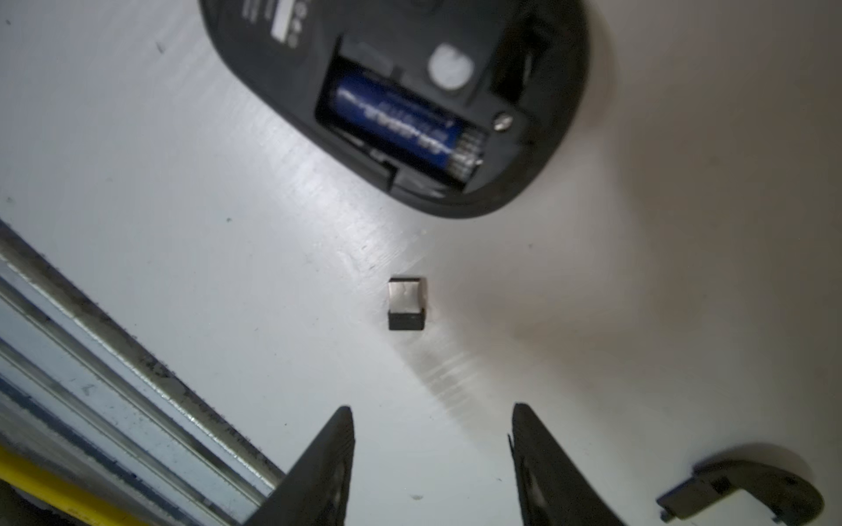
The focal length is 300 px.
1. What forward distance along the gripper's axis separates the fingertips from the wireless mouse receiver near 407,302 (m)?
Approx. 0.032 m.
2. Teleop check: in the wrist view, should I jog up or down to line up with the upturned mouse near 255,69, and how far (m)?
Nudge it 0.095 m up.
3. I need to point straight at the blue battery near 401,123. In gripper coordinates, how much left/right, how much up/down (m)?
To center the blue battery near 401,123 on the tool axis, the gripper moves 0.007 m left and 0.083 m up.
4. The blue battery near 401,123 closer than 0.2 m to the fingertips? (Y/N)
Y
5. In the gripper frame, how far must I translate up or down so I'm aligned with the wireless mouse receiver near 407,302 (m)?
A correction of 0.024 m up.
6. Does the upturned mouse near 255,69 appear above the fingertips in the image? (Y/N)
Y.
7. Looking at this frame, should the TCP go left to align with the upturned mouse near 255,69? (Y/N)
Y
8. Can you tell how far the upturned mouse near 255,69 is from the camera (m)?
The camera is 0.077 m from the upturned mouse near 255,69.
